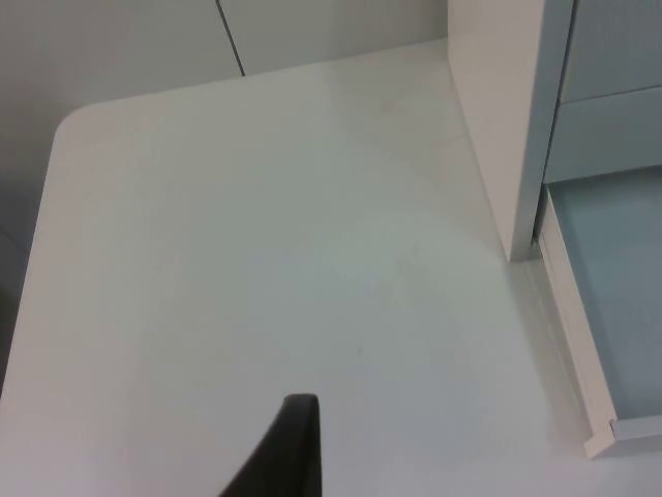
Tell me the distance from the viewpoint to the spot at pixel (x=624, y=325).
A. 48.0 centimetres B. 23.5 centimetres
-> A.
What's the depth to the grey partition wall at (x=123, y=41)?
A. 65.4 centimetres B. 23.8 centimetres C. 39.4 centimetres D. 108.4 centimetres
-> A.
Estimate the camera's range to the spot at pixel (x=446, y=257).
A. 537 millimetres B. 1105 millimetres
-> A.
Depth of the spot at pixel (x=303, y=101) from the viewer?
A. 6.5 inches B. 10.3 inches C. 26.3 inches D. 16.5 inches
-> C.
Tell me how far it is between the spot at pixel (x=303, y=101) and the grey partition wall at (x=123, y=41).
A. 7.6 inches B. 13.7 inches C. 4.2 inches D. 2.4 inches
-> A.
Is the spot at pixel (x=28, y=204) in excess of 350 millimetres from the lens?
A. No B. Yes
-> B.
